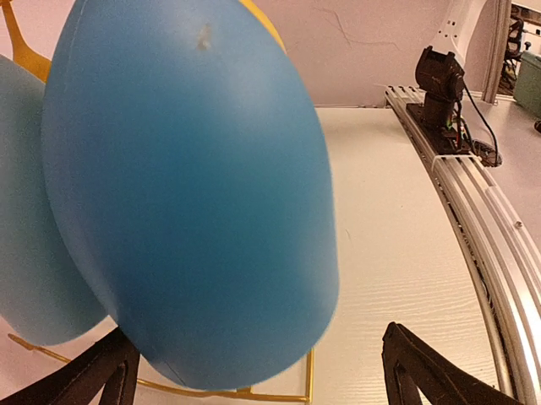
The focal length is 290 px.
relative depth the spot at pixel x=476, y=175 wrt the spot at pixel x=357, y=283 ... 86 millimeters
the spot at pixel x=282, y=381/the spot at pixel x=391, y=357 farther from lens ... The spot at pixel x=282, y=381
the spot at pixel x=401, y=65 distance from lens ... 598 millimeters
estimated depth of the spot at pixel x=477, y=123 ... 501 millimeters
